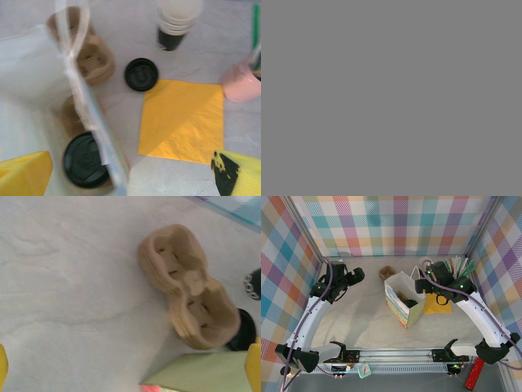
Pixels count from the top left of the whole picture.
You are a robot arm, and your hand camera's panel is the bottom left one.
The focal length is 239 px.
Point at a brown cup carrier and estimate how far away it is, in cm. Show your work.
Position in the image: (189, 288)
Endpoints: (155, 231), (221, 346)
Size in pixels = √((221 - 155)² + (346 - 231)²) = 133 px
Actual size ≈ 21.1 cm
Distance = focal length · actual size / size in pixels = 239 · 21.1 / 133 = 37.9 cm
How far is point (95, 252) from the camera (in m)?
0.427
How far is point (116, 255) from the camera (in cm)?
44.4
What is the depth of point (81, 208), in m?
0.446
